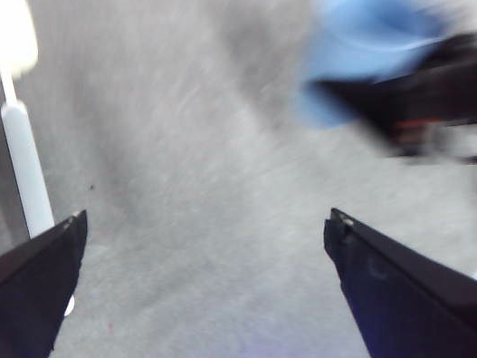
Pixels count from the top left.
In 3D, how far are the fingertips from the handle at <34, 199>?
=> 9in
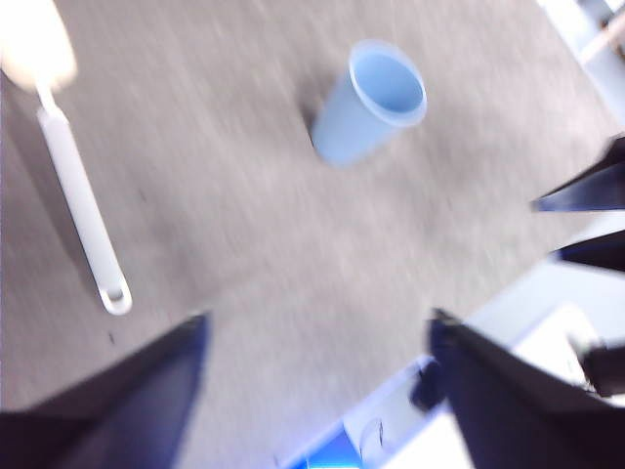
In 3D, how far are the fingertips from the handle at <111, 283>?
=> 10in
